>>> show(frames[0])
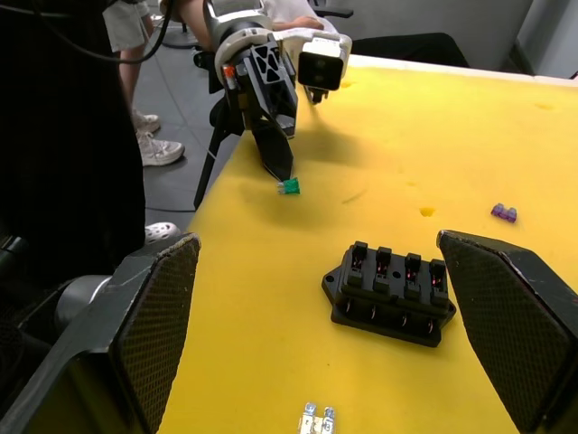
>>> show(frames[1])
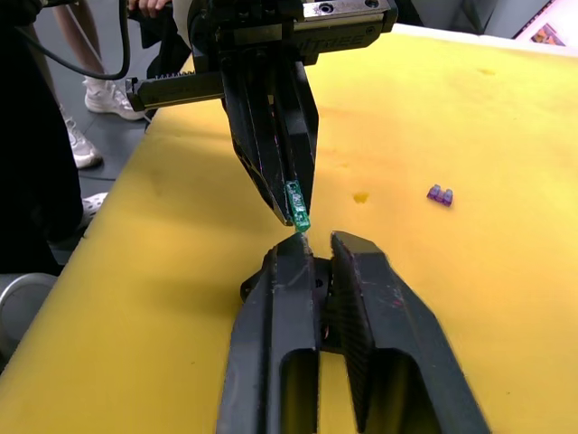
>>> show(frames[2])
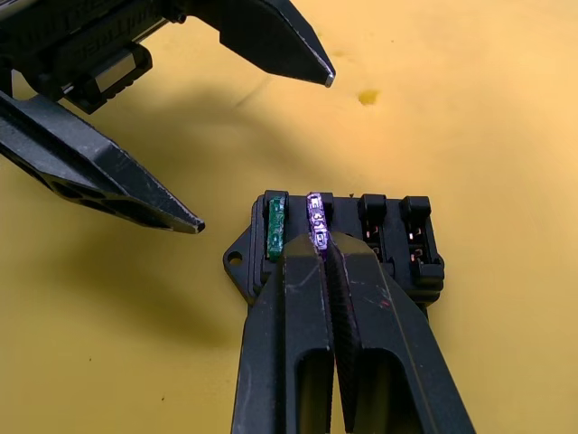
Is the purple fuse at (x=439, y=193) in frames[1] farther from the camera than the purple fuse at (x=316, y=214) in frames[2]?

Yes.

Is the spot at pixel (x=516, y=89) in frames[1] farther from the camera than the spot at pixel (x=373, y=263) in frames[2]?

Yes.

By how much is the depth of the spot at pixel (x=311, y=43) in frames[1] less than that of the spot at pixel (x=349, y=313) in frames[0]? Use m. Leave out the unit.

0.060

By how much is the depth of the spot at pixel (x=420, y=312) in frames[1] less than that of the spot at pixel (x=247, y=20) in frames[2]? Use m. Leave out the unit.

0.063

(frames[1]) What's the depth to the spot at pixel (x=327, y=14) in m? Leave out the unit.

0.142

